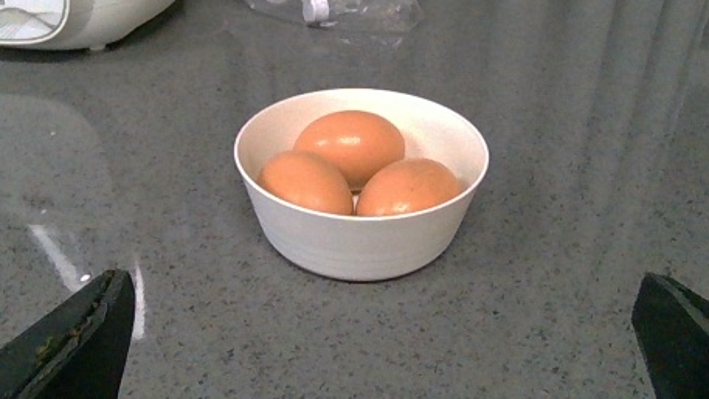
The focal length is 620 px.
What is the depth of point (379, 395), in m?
0.225
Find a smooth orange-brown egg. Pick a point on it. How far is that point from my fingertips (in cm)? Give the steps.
Where the fingertips would meet: pixel (372, 290), depth ≈ 10.0 cm
Smooth orange-brown egg: pixel (413, 183), depth ≈ 26.7 cm
Ahead = object depth - fingertip depth = 26.7 - 10.0 = 16.7 cm
Right of the fingertips ≈ 3.1 cm
Down from the fingertips ≈ -0.9 cm
Distance = √(ahead² + right² + down²) = √(16.7² + 3.1² + (-0.9)²) = 17.0 cm
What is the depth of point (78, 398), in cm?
8.1
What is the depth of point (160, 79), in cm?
46.4
